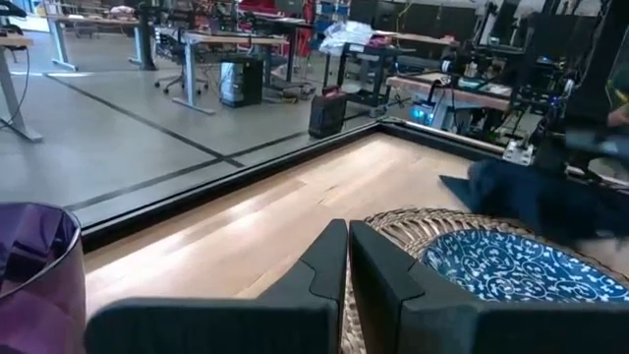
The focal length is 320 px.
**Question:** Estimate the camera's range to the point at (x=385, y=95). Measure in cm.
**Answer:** Looks like 385 centimeters.

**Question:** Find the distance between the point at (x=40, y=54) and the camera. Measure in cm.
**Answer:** About 434 centimeters from the camera.

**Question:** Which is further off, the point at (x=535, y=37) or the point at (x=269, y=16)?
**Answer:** Looks like the point at (x=269, y=16).

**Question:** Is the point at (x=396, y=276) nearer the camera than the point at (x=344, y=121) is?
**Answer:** Yes

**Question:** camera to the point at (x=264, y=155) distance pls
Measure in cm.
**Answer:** That's 268 centimeters.

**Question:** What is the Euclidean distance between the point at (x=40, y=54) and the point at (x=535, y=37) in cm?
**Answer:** roughly 574 centimeters

